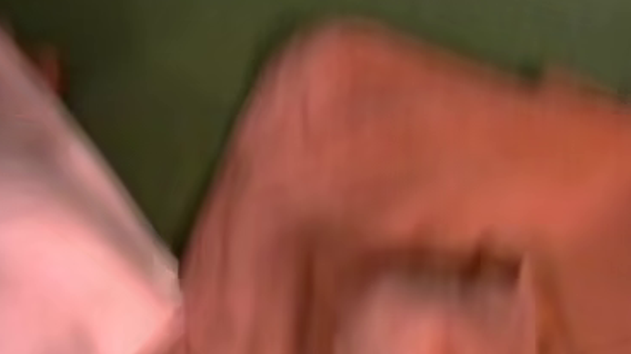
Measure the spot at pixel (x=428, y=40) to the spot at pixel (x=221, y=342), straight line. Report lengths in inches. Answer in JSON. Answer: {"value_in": 7.9}
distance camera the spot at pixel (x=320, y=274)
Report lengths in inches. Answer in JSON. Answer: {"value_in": 11.2}
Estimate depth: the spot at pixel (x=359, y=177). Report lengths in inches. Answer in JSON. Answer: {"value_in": 11.7}
